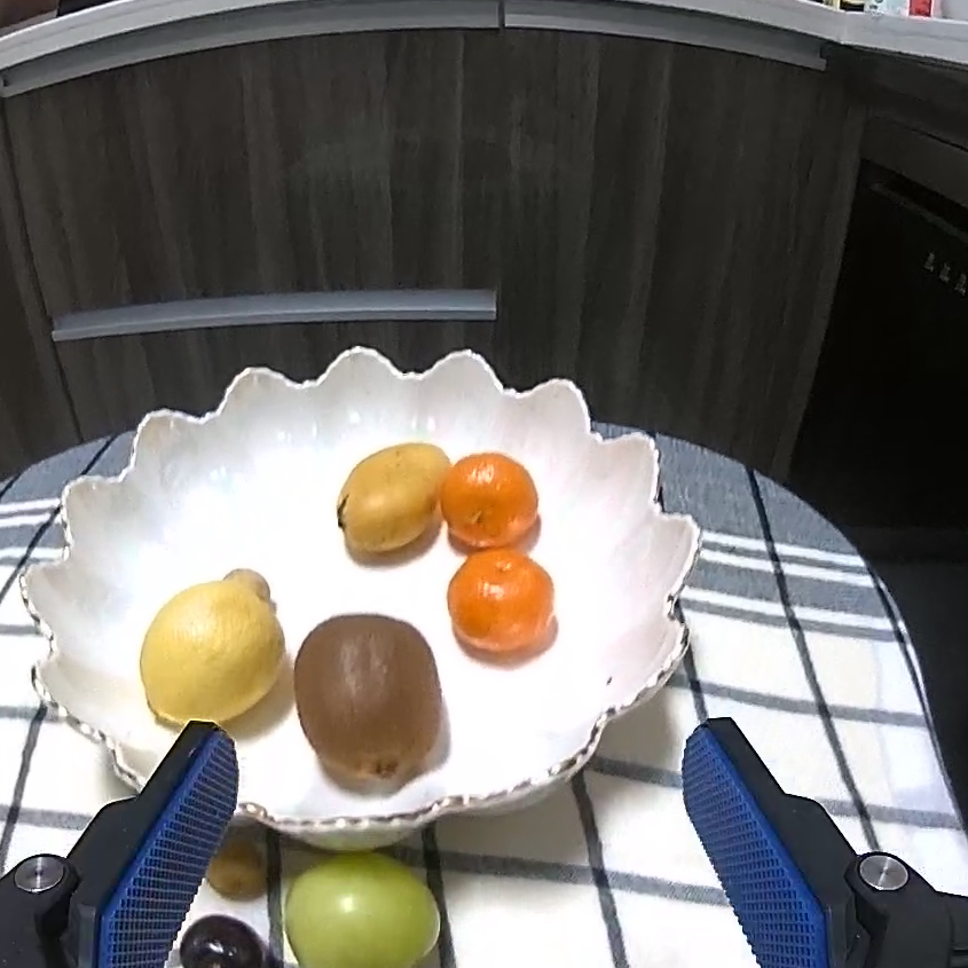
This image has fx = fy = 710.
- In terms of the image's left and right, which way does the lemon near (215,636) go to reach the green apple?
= right
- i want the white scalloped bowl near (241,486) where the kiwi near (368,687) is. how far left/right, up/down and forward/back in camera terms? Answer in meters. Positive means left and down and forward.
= [-0.088, 0.080, -0.134]
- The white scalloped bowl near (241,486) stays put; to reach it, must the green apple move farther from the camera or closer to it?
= farther
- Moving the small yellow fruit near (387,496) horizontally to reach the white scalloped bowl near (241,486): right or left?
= left
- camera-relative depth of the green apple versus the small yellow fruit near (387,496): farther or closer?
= closer
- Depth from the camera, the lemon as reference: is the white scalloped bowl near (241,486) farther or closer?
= farther
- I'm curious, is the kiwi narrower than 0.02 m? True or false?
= False
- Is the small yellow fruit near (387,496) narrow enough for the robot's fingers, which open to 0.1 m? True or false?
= True
